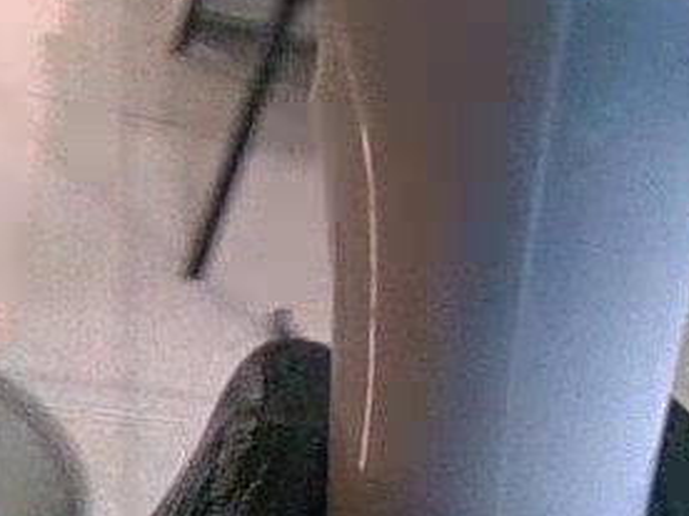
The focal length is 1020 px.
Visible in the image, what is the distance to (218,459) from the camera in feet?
0.218

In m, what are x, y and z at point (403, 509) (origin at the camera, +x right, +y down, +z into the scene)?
(0.003, 0.014, 0.058)

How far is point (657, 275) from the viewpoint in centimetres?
5.5

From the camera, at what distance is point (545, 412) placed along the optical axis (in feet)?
0.178

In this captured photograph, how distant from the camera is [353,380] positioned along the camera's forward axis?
0.059 m

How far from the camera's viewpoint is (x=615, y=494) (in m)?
0.057

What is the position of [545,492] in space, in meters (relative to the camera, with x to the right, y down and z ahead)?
(0.011, 0.013, 0.056)

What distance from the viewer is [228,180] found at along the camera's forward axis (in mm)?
1040

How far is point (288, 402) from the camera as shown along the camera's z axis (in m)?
0.069

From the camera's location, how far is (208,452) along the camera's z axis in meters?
0.068

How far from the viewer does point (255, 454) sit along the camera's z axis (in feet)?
0.214

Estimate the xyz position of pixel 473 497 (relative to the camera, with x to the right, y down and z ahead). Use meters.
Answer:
(0.007, 0.013, 0.056)
